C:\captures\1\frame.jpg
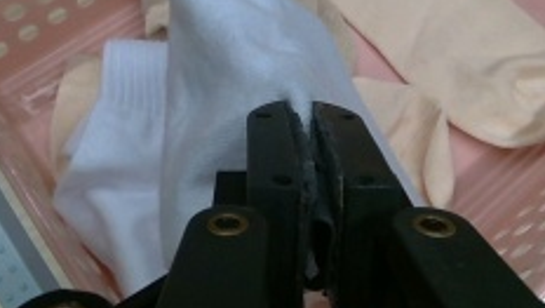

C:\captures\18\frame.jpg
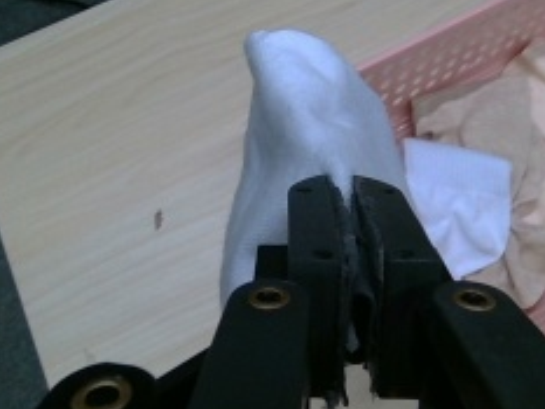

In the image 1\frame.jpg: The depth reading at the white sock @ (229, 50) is 13.8 centimeters.
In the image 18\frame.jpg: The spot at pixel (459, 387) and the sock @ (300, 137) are 8.2 centimeters apart.
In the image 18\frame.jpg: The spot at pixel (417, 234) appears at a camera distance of 8.7 centimeters.
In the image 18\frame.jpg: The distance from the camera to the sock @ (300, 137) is 13.2 centimeters.
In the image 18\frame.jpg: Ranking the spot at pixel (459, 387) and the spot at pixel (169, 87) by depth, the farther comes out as the spot at pixel (169, 87).
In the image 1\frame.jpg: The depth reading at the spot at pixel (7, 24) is 21.1 centimeters.
